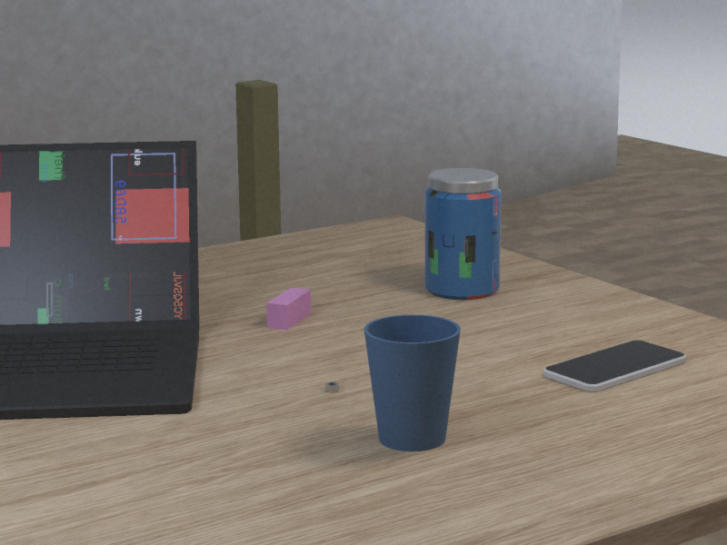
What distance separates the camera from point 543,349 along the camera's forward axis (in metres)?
1.607

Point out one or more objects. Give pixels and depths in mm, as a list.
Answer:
- block [288,308]: 1675 mm
- phone [614,365]: 1529 mm

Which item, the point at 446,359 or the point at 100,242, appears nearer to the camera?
the point at 446,359

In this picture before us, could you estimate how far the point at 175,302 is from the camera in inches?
65.06

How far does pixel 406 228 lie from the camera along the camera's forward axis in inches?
83.44

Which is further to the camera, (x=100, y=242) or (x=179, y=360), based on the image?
(x=100, y=242)

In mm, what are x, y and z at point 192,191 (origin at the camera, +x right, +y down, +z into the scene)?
(-187, -89, 1684)

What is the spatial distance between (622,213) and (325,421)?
497.2 centimetres

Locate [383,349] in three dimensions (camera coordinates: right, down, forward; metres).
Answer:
(0.017, 0.065, 1.310)

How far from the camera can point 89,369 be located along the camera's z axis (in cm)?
151.8

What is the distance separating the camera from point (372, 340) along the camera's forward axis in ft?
4.325

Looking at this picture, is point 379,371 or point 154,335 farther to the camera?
point 154,335

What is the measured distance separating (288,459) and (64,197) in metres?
0.498

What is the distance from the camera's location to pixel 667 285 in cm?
521.6

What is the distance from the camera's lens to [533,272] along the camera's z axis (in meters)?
1.893

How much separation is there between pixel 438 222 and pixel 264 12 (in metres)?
3.629

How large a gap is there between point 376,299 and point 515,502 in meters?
0.587

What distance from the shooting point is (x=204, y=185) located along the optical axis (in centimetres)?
521.4
